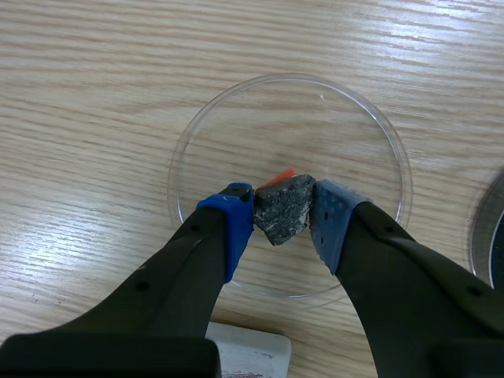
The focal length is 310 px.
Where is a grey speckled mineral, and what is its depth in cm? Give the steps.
Pixel: (282, 211)
Edge pixels: (255, 203), (307, 213)
Span in the image = sqrt((307 - 255)^2 + (213 - 203)^2) = 53 px
Real span ≈ 2.3 cm
Distance = focal length * real span / span in the image = 310 * 2.3 / 53 = 13.5 cm
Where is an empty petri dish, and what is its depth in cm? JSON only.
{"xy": [299, 118], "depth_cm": 12.0}
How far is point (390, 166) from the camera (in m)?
0.120
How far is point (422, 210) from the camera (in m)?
0.122
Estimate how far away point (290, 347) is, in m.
0.138
